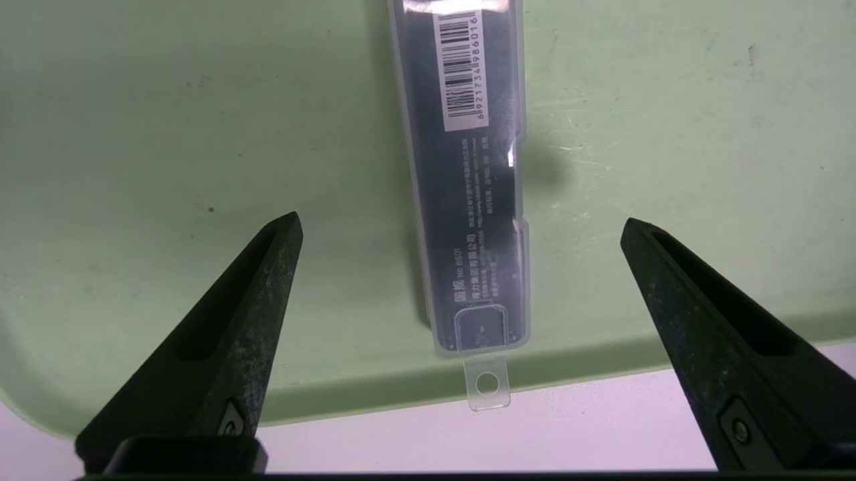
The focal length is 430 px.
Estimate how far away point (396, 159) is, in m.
0.14
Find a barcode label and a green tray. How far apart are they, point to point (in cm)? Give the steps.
Barcode label: at (459, 32), depth ≈ 11.5 cm
Green tray: at (200, 119), depth ≈ 13.1 cm
Difference across the image ≈ 8.0 cm
Depth difference = 13.1 - 11.5 = 1.6 cm
Distance = sqrt(difference across the image^2 + depth difference^2) = sqrt(8.0^2 + 1.6^2) = 8.2 cm
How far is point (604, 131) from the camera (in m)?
0.14
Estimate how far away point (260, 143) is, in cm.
13.6
